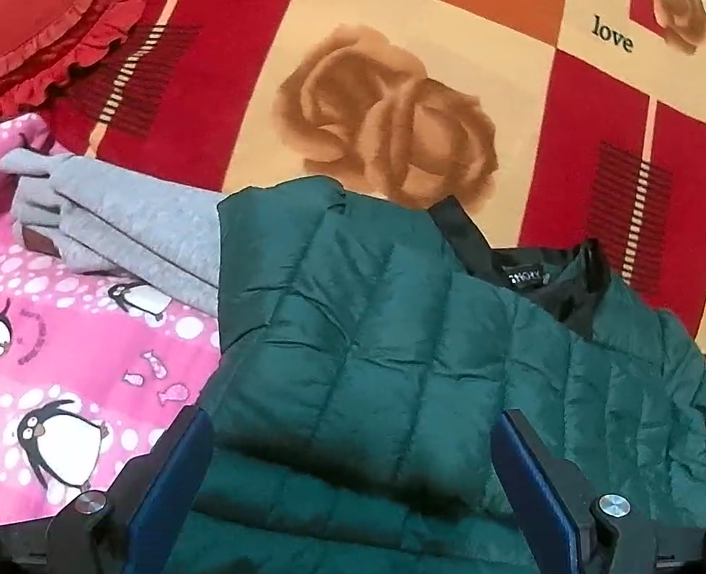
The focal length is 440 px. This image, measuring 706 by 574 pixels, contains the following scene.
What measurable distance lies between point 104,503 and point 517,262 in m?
0.36

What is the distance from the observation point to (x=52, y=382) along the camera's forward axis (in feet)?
0.69

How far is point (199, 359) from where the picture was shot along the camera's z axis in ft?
0.91

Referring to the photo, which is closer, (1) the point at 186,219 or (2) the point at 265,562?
(2) the point at 265,562

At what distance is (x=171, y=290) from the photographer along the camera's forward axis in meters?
0.31

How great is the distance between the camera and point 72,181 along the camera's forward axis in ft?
0.92

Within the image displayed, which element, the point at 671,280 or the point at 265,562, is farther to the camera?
the point at 671,280

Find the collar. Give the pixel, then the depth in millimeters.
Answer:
(545,282), 349 millimeters

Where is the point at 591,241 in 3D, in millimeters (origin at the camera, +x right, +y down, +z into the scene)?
(232, -46, 386)

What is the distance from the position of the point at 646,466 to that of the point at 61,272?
481 mm

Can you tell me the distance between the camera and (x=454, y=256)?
344 mm

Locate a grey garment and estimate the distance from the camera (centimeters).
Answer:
(120, 225), 28.9 centimeters

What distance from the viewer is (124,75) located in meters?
0.35

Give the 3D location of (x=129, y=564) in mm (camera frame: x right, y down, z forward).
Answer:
(-39, 47, 58)

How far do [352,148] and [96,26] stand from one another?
1.026ft

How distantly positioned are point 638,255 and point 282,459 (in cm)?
41.8

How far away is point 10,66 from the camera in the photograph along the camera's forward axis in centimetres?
29.1

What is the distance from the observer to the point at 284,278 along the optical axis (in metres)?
0.28

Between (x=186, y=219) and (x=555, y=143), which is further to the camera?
(x=555, y=143)
